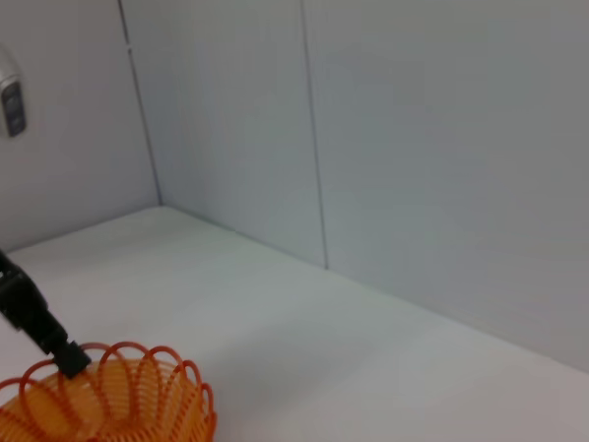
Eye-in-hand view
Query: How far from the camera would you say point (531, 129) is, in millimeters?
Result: 395 millimeters
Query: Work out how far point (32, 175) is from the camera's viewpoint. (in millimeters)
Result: 801 millimeters
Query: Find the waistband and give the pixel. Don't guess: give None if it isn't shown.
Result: None
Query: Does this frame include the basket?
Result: yes
